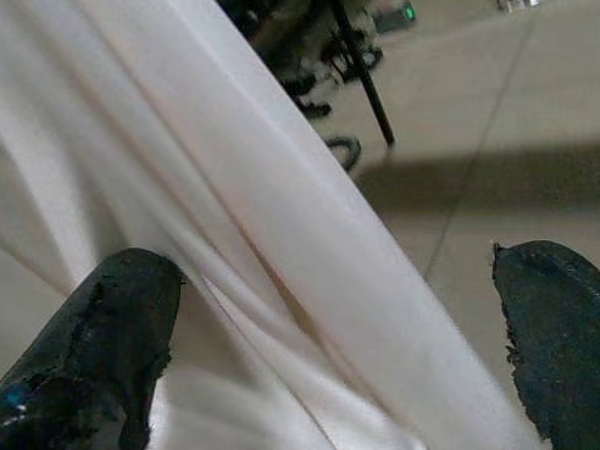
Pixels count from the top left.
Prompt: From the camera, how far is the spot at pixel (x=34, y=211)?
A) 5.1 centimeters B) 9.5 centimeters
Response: B)

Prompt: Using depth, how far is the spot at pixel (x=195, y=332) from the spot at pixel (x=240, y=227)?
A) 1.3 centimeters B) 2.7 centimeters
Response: B)

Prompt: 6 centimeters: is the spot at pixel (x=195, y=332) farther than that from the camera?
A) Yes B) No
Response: A)

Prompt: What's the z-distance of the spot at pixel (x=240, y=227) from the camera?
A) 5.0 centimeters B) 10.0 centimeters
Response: B)

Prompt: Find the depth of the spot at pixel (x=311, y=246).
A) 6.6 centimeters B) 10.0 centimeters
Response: B)

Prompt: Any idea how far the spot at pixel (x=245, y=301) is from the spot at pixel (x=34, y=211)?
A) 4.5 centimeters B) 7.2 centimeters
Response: A)

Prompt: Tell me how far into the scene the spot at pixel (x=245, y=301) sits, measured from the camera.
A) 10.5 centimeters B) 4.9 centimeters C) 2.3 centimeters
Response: A)

